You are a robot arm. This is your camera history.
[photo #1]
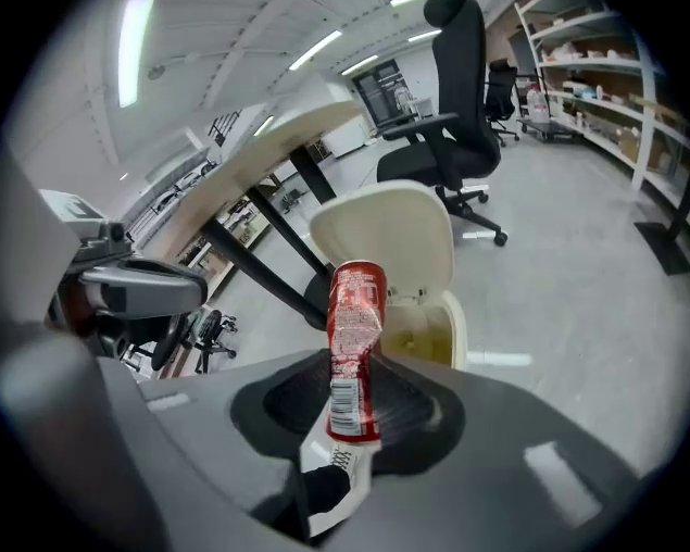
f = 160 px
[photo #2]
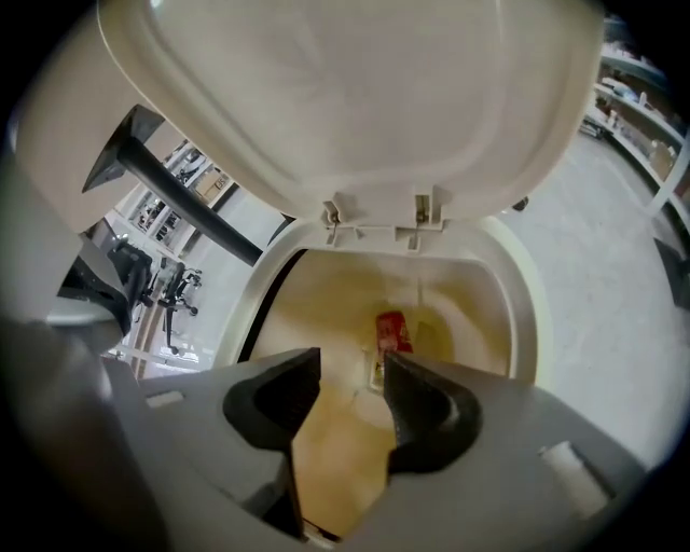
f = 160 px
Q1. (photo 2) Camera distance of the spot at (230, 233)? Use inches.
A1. 16.3 inches or so.

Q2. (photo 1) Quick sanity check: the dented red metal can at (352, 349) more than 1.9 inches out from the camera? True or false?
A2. True.

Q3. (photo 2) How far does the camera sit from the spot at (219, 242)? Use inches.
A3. Close to 15.8 inches.

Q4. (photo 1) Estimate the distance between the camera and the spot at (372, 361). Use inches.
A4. About 3.7 inches from the camera.

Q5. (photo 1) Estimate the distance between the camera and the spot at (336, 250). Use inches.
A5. Roughly 9.2 inches.

